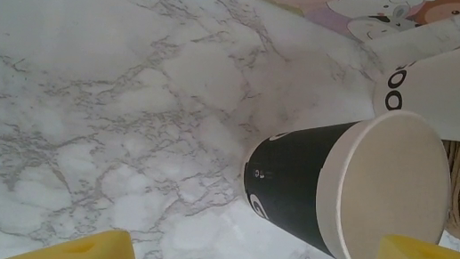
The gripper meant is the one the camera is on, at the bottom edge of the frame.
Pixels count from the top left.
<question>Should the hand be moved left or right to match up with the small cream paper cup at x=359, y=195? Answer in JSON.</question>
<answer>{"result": "right"}</answer>
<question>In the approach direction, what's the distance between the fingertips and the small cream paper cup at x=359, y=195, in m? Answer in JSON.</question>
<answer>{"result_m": 0.057}</answer>
